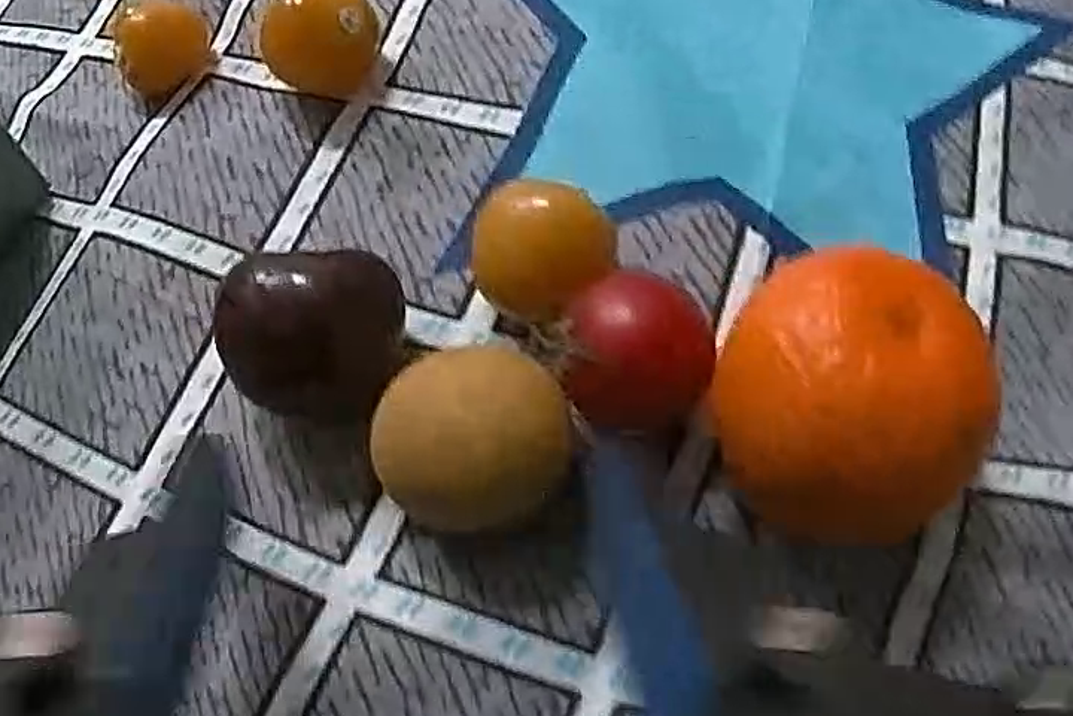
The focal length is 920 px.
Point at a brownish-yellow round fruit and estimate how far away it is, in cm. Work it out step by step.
Position in the image: (474, 424)
Edges: (371, 454), (570, 425)
Apparent size = sqrt((570 - 371)^2 + (454 - 425)^2) = 201 px
Actual size: about 2.6 cm
Depth = focal length * actual size / apparent size = 920 * 2.6 / 201 = 11.9 cm
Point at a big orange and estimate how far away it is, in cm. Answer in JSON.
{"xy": [856, 384], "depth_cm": 9.7}
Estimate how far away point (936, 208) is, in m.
0.138
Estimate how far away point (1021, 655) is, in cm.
9.6
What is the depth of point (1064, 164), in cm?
13.5
